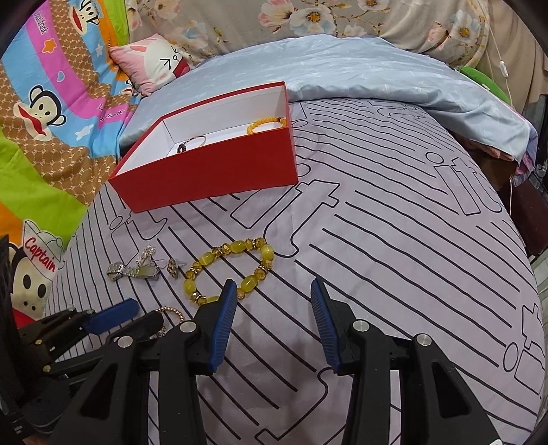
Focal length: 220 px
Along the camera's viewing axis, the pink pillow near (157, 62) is 67.9cm out.
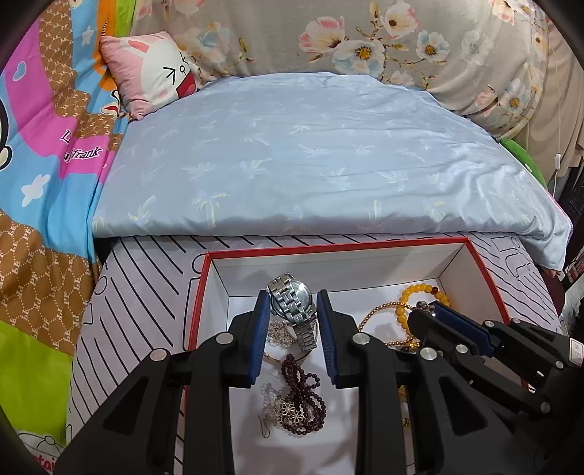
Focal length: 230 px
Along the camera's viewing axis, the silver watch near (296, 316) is 12.0cm out.
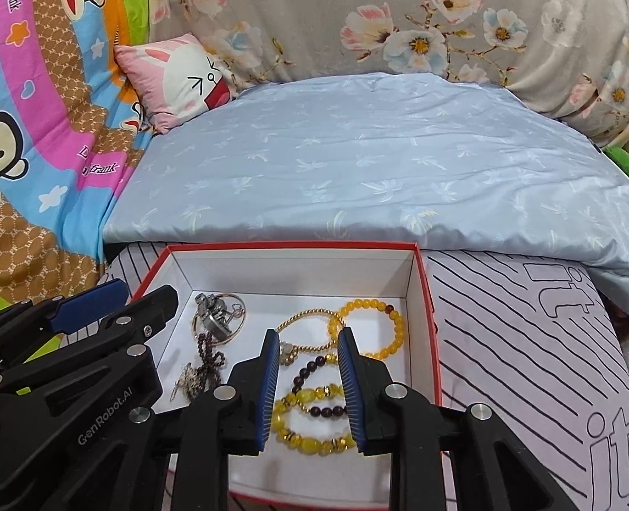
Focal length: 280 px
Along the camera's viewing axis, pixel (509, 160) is 38.3cm out.
